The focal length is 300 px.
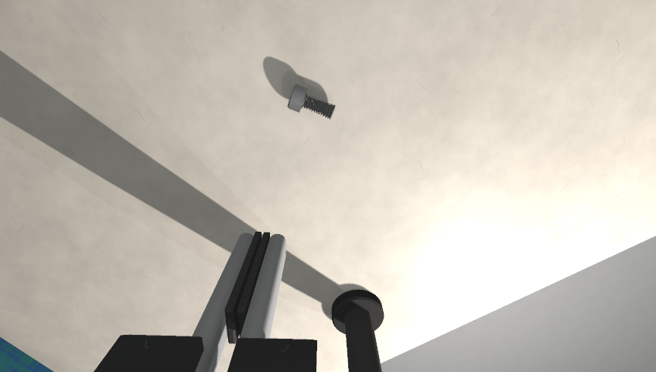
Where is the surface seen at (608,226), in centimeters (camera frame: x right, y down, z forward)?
(44.2, 6.4, 47.0)

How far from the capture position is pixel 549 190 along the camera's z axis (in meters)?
0.444

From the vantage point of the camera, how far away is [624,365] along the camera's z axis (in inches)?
65.80

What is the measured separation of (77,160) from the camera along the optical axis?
41.5 centimetres

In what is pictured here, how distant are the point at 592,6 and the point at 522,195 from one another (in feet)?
0.806

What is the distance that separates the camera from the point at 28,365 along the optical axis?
0.552 m

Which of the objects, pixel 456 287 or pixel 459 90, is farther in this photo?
pixel 456 287

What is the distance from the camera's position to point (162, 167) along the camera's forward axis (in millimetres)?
420

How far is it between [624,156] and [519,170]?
148mm

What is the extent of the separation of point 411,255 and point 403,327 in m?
0.159

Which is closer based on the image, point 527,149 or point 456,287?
point 527,149

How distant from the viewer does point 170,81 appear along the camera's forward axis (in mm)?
377

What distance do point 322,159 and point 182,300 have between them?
0.351 m

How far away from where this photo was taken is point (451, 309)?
53.2 centimetres

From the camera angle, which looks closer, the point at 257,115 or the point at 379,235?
the point at 257,115

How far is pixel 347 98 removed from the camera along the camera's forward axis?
1.273 ft

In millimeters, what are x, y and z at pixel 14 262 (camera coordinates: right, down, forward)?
(-503, 122, 478)
